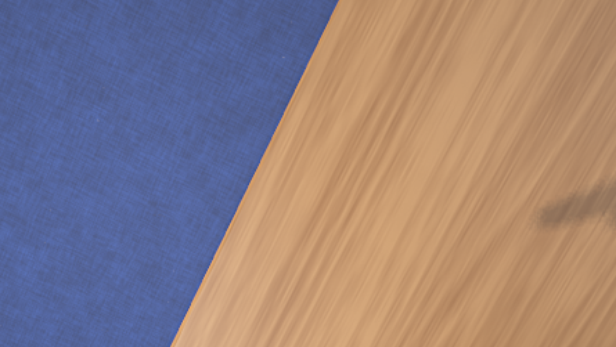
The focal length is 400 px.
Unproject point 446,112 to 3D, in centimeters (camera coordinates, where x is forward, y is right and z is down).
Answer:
(15.8, 5.7, -2.5)

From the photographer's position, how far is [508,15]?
15.2 centimetres

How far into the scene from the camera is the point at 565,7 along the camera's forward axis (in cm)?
14.9

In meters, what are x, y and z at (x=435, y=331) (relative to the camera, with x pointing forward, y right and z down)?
(0.164, 0.055, 0.068)

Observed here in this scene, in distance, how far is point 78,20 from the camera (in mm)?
876

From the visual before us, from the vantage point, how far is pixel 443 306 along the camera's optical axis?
163 mm

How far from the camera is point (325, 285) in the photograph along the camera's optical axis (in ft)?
0.55

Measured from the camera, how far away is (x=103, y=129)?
2.911ft

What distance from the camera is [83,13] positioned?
2.867 ft

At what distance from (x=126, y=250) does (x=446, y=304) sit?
0.87 metres

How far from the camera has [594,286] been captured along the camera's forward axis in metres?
0.15

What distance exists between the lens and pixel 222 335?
176 millimetres

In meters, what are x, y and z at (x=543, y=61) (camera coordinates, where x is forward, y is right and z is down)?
(0.151, 0.094, -0.045)
